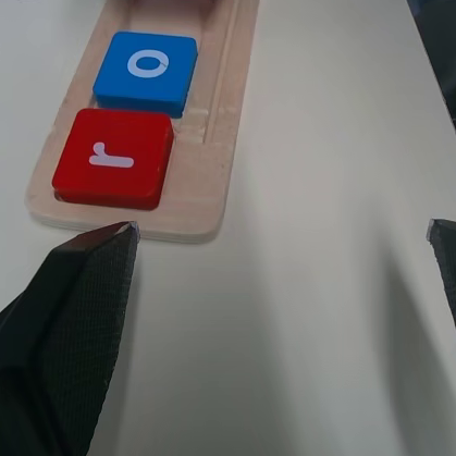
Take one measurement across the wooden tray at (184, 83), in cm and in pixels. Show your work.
Real size ~ 6.2 cm
Endpoints: (78, 65), (243, 94)
Size in pixels = sqrt((243 - 78)**2 + (94 - 65)**2) = 168 px
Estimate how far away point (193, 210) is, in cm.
12.8
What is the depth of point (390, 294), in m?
0.125
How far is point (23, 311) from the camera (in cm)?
6.4
